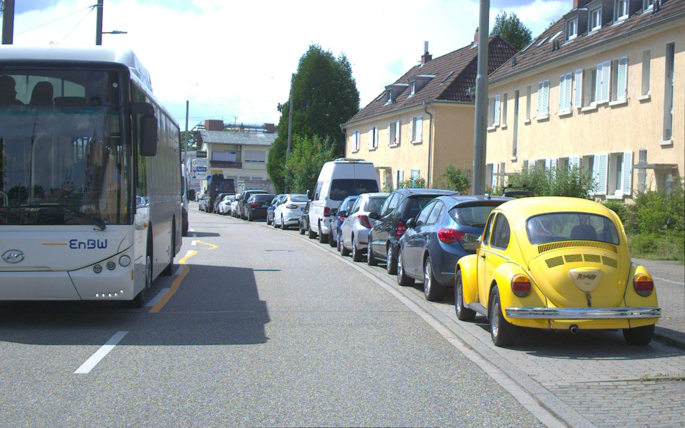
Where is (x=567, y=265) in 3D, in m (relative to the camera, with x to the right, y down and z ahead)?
(2.17, 0.53, 11.67)

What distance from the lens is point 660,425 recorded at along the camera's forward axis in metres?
8.21

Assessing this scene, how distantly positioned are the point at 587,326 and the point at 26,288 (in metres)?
6.38

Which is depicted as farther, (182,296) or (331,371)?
(182,296)

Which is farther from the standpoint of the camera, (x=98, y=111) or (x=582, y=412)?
(x=98, y=111)

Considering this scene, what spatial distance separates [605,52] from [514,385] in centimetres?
3131

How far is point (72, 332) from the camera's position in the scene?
1333cm

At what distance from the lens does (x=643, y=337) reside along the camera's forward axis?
1206cm

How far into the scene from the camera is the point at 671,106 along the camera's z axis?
3437 cm

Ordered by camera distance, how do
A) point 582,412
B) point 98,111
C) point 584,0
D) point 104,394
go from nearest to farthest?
point 582,412 → point 104,394 → point 98,111 → point 584,0

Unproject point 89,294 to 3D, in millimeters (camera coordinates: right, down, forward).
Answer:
(-2841, 955, 13873)

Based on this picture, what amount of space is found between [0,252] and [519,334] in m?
5.95

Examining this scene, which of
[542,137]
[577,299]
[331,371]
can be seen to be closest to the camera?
[331,371]

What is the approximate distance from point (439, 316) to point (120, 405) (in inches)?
282

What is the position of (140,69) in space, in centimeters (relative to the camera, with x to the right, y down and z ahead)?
(-258, -181, 1583)

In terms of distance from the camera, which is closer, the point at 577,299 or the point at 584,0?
the point at 577,299

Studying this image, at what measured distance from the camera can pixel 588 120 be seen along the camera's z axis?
137 ft

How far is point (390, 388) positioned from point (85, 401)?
93.5 inches

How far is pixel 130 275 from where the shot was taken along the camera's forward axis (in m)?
13.9

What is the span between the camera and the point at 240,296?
1788 cm

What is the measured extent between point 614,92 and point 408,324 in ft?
86.6

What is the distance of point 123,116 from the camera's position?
13.9 meters

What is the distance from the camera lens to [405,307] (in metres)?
16.3
